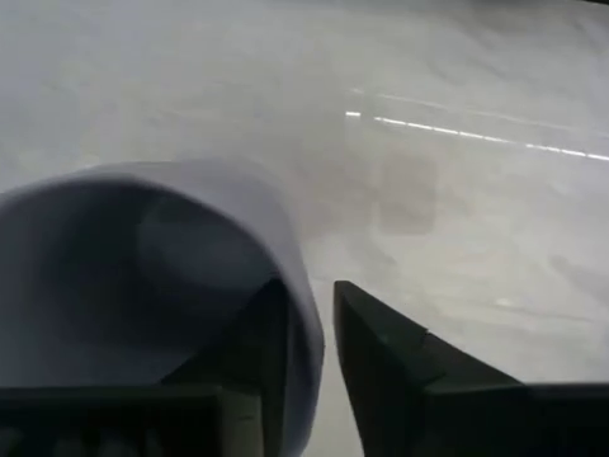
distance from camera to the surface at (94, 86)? 18.0 cm.
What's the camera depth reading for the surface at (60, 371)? The camera is 12.1 cm from the surface at (60, 371).
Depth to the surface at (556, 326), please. Maybe 20.8 cm.
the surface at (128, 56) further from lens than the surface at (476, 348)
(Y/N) N
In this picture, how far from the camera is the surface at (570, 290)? Estimated at 20.4 cm.
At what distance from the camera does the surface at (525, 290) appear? The camera is 20.4 cm from the surface at (525, 290).
